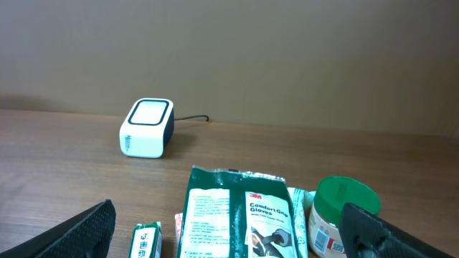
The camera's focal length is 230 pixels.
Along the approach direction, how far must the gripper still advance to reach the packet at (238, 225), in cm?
11.7

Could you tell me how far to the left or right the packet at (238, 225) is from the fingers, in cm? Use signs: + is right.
1.2

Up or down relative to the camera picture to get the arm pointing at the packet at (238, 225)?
down

